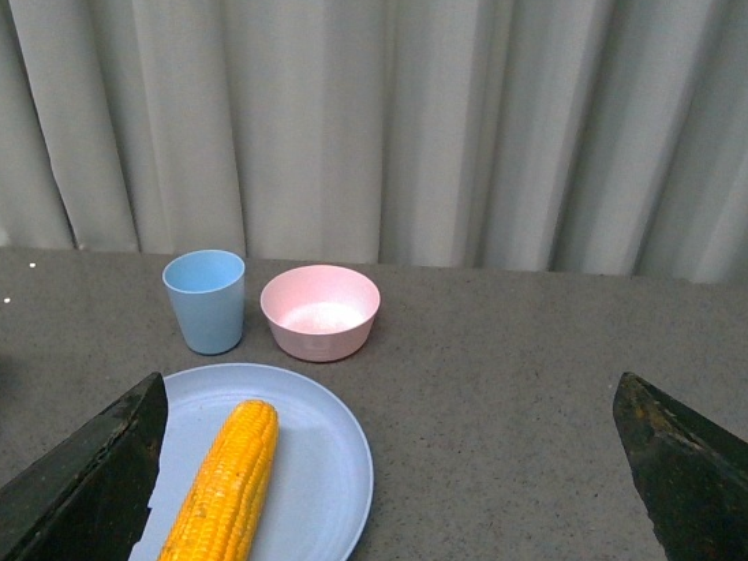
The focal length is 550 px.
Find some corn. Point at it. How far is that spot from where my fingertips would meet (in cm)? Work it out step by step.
Where the fingertips would meet: pixel (377, 386), depth ≈ 10.0 cm
Corn: pixel (205, 550), depth ≈ 30.8 cm
Ahead = object depth - fingertip depth = 30.8 - 10.0 = 20.8 cm
Right of the fingertips ≈ -8.2 cm
Down from the fingertips ≈ 14.1 cm
Straight-line distance = √(ahead² + right² + down²) = √(20.8² + (-8.2)² + 14.1²) = 26.4 cm
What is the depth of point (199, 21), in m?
0.55
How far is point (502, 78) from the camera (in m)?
0.61
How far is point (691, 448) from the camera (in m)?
0.08
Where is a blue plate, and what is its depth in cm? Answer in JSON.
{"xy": [321, 489], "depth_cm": 39.8}
